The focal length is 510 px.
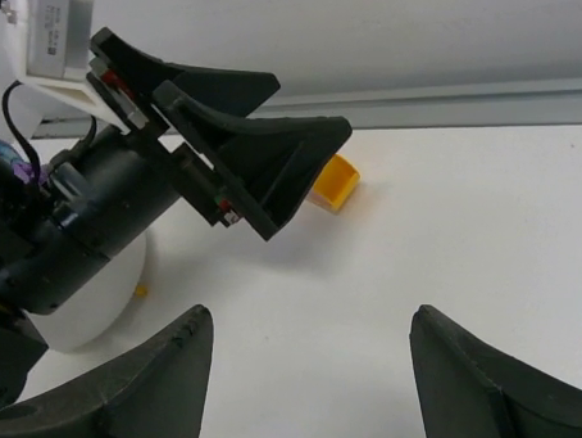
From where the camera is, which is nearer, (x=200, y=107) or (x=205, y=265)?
(x=200, y=107)

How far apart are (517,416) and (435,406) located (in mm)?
50

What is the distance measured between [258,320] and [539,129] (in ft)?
0.795

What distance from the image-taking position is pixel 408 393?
0.982 feet

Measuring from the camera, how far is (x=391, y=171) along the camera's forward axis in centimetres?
38.7

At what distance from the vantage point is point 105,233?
0.276 m

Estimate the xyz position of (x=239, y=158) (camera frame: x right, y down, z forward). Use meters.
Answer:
(-0.027, -0.030, 0.259)

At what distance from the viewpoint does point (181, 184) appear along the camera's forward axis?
27.9 centimetres

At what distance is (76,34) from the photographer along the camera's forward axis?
221mm

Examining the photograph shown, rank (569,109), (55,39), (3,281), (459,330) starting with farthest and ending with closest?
(569,109), (3,281), (55,39), (459,330)

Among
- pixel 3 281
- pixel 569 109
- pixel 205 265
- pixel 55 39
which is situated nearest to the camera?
pixel 55 39

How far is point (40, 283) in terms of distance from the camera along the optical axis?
268 mm

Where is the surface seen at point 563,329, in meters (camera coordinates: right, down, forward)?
(0.153, 0.062, 0.275)

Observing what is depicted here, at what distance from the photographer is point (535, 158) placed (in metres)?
0.335

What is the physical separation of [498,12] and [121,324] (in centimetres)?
39.3

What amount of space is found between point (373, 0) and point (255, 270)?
230 mm

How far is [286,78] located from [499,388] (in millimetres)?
470

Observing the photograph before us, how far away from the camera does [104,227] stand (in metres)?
0.274

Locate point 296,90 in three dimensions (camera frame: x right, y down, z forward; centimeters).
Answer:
(0.5, -13.2, 52.9)

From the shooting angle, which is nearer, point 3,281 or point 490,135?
point 3,281

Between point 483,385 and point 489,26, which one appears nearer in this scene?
point 483,385

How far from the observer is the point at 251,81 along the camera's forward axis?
0.363 metres

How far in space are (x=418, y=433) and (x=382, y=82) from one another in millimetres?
312
